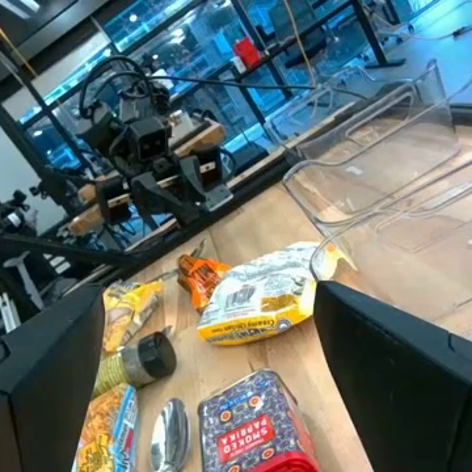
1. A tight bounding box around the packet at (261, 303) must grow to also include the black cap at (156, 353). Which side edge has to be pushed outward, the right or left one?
left
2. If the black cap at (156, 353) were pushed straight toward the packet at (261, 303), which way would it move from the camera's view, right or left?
right
